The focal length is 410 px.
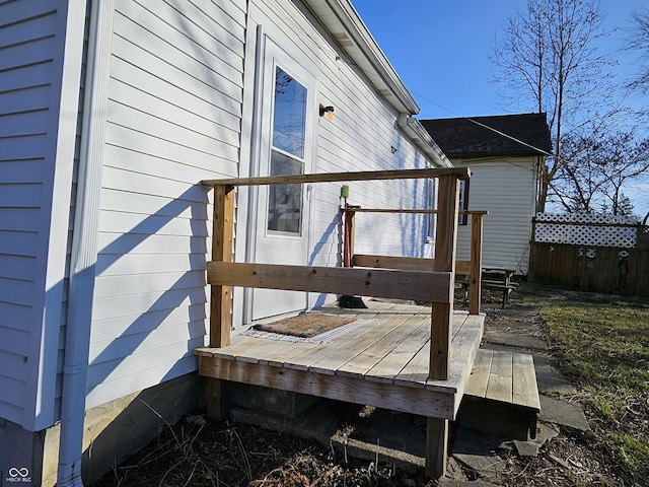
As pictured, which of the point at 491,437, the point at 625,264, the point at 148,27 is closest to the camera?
the point at 148,27

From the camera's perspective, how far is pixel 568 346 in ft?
15.6

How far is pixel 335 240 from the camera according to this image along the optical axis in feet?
15.5

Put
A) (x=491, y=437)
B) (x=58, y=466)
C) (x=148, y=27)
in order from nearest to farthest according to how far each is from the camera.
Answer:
(x=58, y=466), (x=148, y=27), (x=491, y=437)

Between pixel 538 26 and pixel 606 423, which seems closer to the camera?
pixel 606 423

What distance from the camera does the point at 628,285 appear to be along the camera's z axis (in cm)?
991

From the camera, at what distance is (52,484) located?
72.2 inches

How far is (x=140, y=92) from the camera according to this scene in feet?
6.82

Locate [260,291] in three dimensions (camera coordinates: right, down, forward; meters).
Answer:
(-0.50, 0.37, 3.19)

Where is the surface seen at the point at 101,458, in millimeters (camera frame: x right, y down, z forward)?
(-1097, 1057, 2033)

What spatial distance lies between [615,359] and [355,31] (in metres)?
4.32

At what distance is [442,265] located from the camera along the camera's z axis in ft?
6.70

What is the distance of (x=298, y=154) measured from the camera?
3.67 metres

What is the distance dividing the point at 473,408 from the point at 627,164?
57.4ft

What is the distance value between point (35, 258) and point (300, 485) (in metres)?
1.60

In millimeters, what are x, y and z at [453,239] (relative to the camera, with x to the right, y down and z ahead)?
(634, -17, 2023)

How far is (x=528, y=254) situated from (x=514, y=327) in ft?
23.9

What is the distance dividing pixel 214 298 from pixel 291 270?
54cm

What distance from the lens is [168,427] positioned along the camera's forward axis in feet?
7.89

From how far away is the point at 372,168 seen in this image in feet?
19.2

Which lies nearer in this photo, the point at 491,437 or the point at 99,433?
the point at 99,433

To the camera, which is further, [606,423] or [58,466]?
[606,423]

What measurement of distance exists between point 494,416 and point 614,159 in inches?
684
